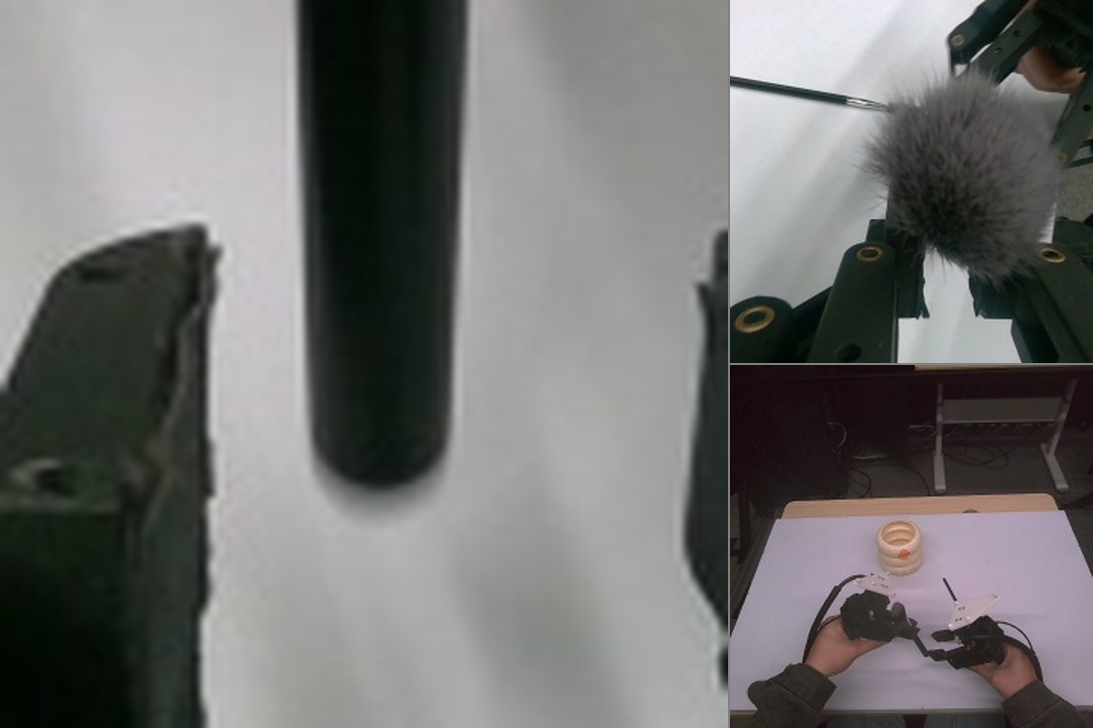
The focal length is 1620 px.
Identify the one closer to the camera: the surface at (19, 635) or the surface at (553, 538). surface at (19, 635)
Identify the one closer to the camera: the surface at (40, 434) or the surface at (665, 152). surface at (40, 434)
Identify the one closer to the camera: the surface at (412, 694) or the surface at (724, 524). surface at (724, 524)
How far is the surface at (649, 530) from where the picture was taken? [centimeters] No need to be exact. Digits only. 16
